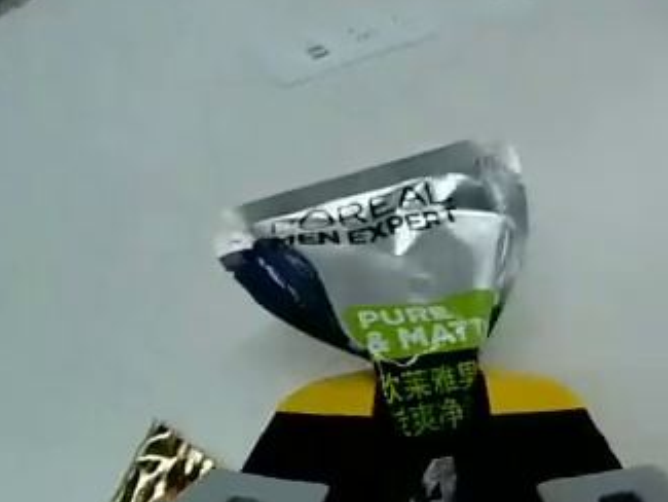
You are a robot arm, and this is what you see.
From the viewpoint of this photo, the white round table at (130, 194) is 23.9 cm away.
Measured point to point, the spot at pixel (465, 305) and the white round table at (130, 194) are 21.2 cm apart.
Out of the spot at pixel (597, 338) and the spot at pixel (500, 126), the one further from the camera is the spot at pixel (500, 126).
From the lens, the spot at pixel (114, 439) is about 16.2 cm away.
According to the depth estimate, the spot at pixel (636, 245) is 18.3 cm from the camera.
